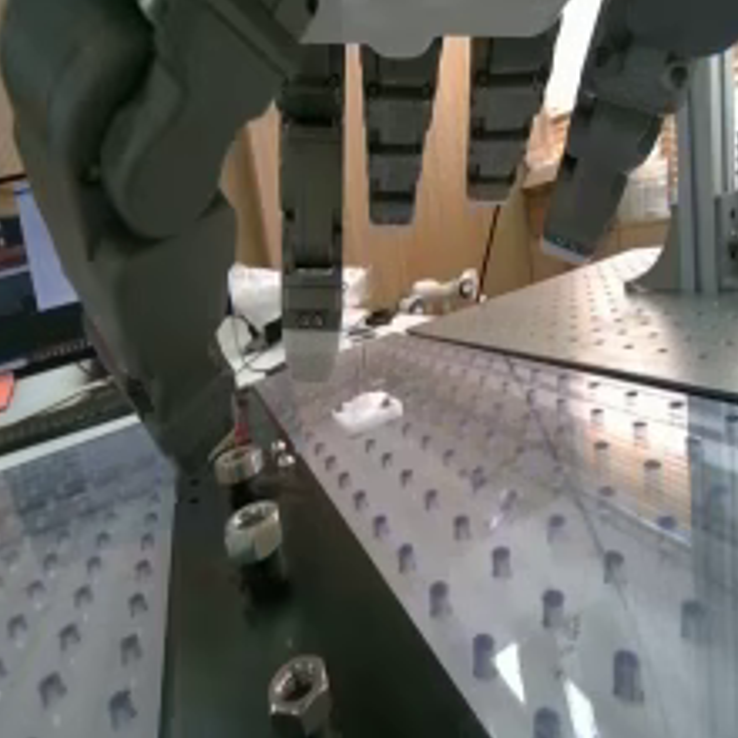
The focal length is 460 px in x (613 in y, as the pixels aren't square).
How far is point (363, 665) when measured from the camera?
0.120m

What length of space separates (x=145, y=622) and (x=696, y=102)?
0.471 m

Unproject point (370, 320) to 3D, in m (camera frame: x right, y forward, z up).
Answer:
(0.004, 1.062, 0.085)

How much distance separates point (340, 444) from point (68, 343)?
962 millimetres

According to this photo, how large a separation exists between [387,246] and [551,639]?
280.7cm

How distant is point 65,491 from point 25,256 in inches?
34.36

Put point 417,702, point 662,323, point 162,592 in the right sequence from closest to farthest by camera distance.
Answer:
point 417,702 → point 162,592 → point 662,323

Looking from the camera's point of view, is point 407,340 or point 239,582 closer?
point 239,582

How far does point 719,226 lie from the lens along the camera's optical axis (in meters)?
0.372

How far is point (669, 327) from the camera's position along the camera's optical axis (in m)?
0.327

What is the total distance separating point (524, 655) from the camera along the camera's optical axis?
0.120m

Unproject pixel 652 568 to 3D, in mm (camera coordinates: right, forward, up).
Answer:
(84, 134, -45)

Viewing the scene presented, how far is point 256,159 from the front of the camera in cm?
251.8

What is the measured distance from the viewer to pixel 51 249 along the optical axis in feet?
3.261

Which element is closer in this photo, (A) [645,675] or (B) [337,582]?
(A) [645,675]

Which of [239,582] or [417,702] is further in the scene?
[239,582]

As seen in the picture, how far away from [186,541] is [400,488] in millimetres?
97

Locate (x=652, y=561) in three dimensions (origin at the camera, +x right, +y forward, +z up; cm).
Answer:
(8.6, 13.7, -4.4)

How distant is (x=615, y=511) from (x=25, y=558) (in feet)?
0.941

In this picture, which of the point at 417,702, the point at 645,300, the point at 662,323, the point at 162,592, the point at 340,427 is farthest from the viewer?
the point at 645,300

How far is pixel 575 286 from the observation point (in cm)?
53.7

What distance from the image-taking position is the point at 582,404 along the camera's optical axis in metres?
0.246

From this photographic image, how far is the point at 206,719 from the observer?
0.383ft
